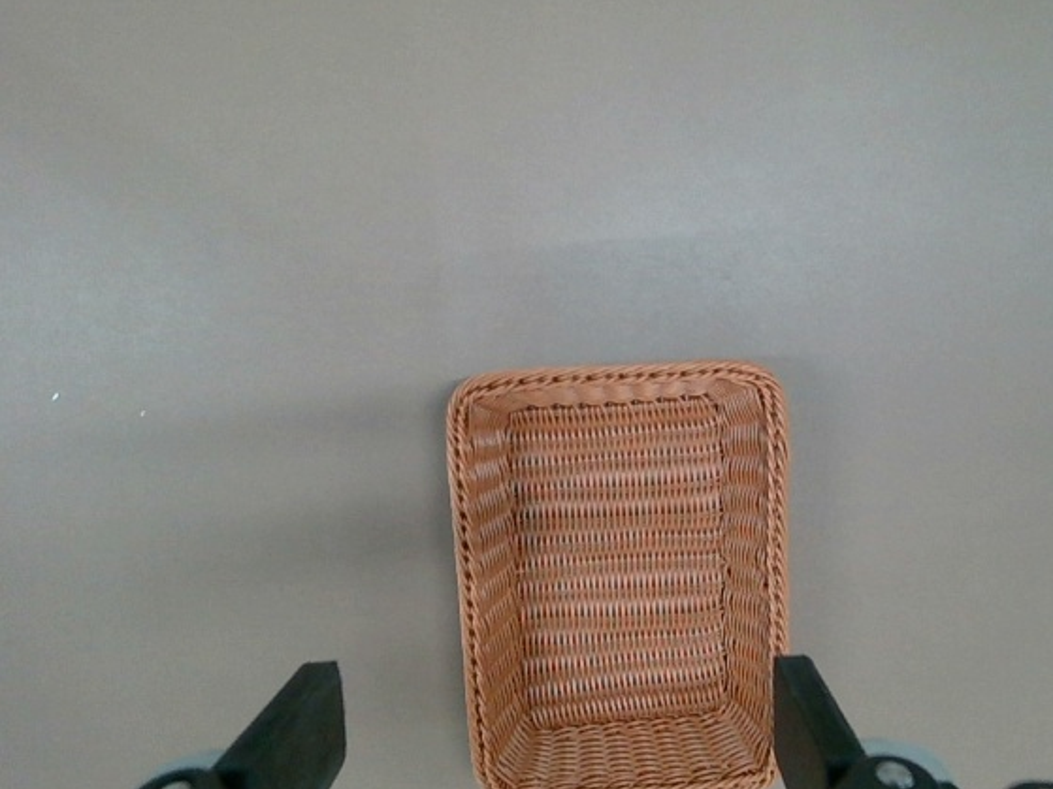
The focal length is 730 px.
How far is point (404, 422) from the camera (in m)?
0.58
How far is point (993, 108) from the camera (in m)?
0.55
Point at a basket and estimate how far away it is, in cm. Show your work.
Location: (622, 492)
Edges: (460, 592), (784, 576)
Apparent span = sqrt((784 - 460)^2 + (592 - 576)^2) = 324 px
Actual span: about 23.9 cm
Depth = focal length * actual span / apparent span = 730 * 23.9 / 324 = 53.8 cm
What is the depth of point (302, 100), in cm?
54.5
